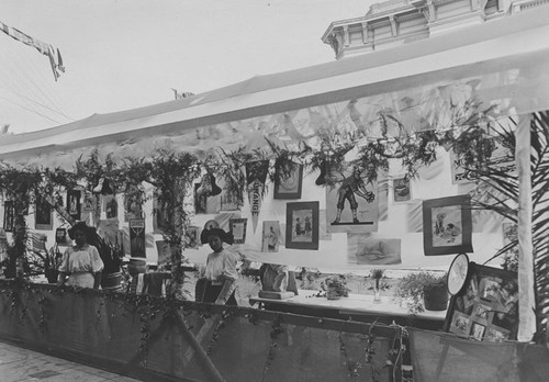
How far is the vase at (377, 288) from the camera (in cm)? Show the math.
Endpoints: (377, 278), (377, 302)
True size ≈ 31.7 cm
Size in pixels = 302 - 278 = 24 px
Focal length ≈ 460 px
Depth = focal length · true size / size in pixels = 460 · 31.7 / 24 = 607.6 cm
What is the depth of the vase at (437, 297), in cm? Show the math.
Endpoints: (435, 284), (435, 311)
True size ≈ 31.0 cm
Size in pixels = 311 - 284 = 27 px
Depth = focal length · true size / size in pixels = 460 · 31.0 / 27 = 528.1 cm
